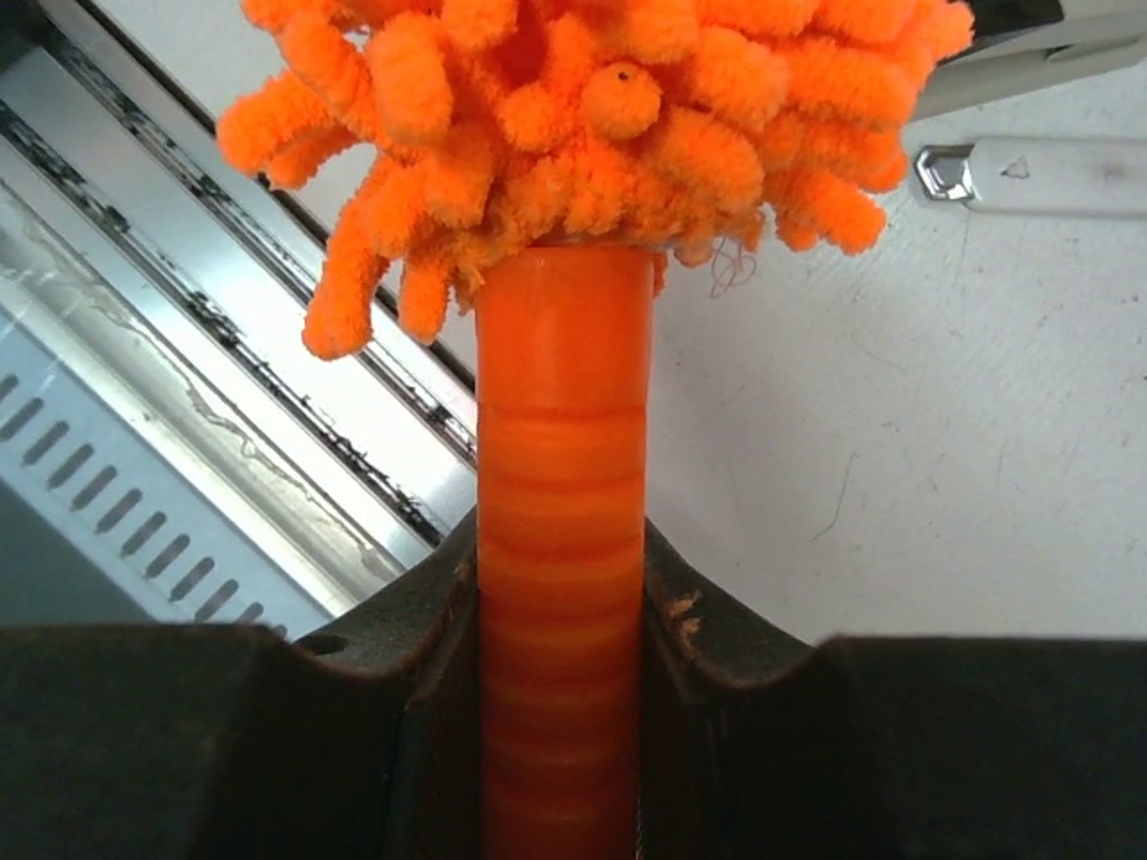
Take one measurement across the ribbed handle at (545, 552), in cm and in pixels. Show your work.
True size ≈ 2.3 cm
Edge pixels: (479, 552), (642, 552)
Apparent size = 642 - 479 = 163 px
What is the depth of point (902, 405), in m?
0.268
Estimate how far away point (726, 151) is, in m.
0.075
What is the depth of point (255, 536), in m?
0.239
